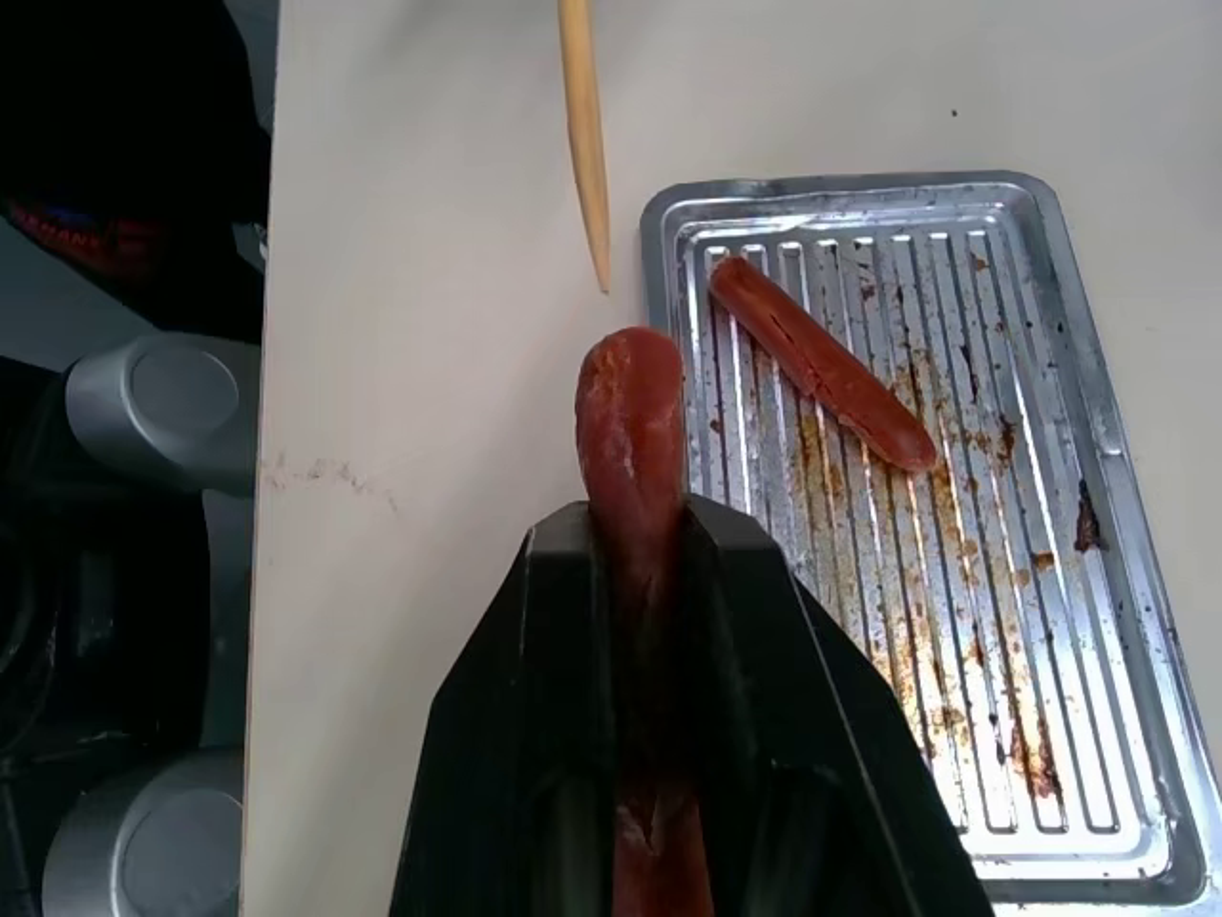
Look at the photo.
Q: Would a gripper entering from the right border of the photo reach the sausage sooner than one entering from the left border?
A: yes
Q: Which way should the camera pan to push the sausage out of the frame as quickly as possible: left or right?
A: left
